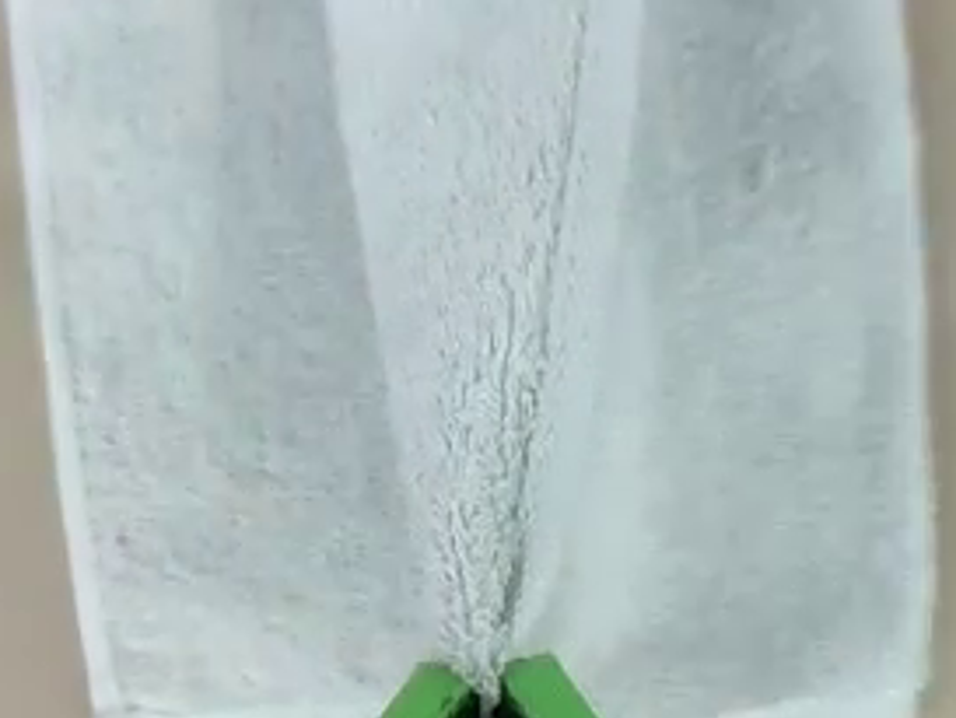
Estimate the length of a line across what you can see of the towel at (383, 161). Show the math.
Real size ~ 17.9 cm
Edge pixels: (25, 174), (910, 143)
Size in the image = sqrt((910 - 25)**2 + (174 - 143)**2) = 886 px
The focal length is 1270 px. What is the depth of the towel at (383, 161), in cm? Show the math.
Depth = focal length * real size / size in the image = 1270 * 17.9 / 886 = 25.7 cm
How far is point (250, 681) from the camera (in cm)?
26.5
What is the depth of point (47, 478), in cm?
25.9
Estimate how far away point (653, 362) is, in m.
0.246
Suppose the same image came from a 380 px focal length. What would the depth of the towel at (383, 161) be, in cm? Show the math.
Depth = focal length * real size / size in the image = 380 * 17.9 / 886 = 7.7 cm
